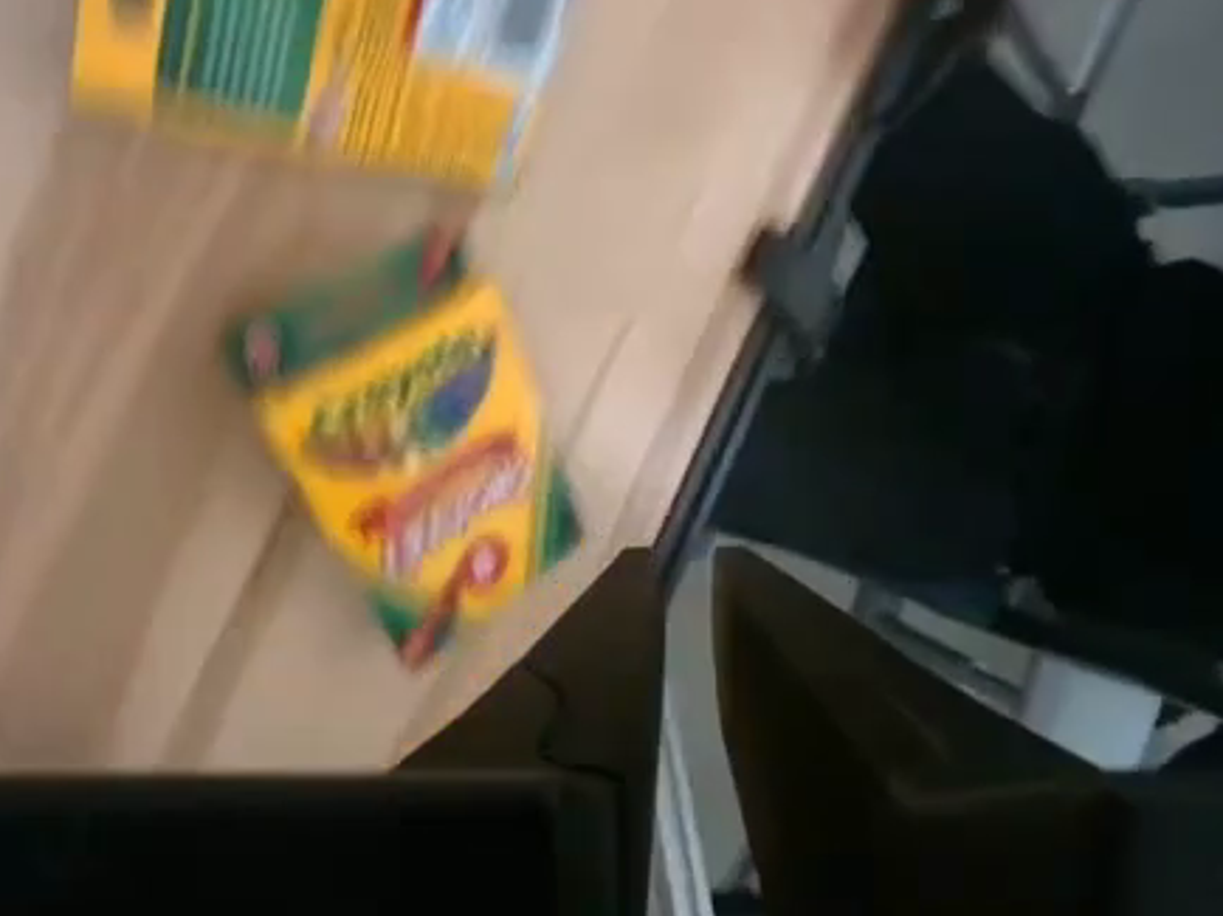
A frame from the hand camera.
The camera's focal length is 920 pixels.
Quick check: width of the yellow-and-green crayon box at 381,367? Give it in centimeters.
7.0 centimeters
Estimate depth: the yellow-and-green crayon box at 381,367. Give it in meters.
0.241 meters
